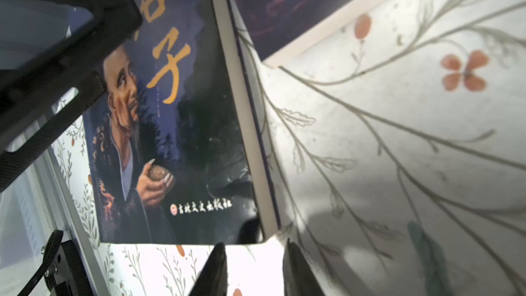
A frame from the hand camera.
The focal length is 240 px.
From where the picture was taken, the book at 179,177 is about 11.5 centimeters away.
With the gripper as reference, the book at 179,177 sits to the left.
